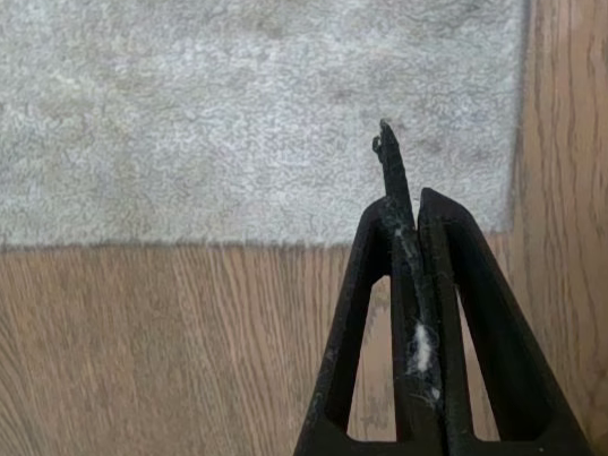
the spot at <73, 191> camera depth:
19.3 inches
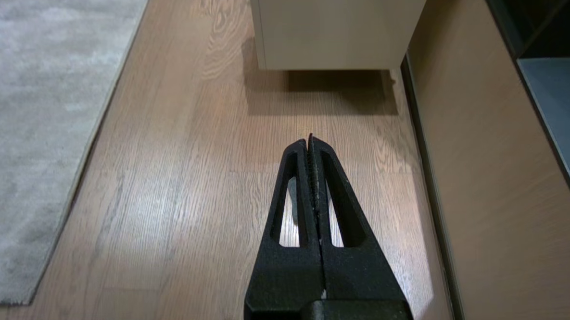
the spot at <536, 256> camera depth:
16.8 inches
